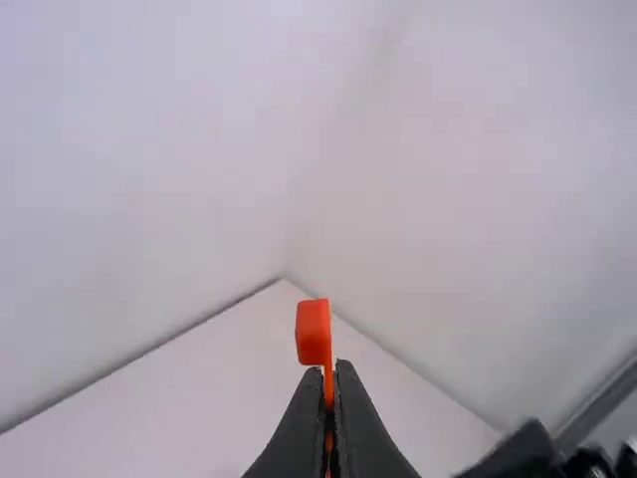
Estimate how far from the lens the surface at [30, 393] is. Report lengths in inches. 18.7 inches
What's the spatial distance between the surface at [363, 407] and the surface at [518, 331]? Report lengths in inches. 37.8 inches
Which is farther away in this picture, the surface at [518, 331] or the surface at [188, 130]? The surface at [518, 331]
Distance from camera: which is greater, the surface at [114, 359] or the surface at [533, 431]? The surface at [114, 359]
